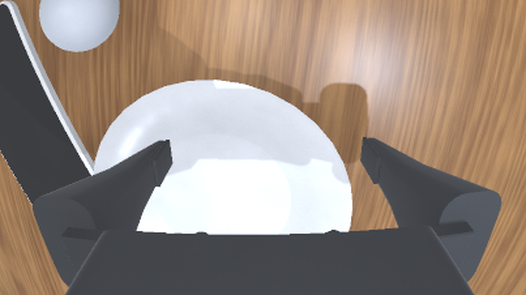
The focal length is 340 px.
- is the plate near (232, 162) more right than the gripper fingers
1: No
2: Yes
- 1
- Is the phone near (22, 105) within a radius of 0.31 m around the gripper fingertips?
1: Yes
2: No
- 1
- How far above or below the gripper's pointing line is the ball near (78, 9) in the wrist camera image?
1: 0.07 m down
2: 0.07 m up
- 2
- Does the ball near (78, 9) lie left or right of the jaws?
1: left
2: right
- 1
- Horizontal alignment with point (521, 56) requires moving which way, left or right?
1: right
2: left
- 1
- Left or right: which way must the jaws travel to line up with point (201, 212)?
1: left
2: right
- 1
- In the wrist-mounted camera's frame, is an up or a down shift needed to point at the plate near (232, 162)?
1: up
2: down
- 2
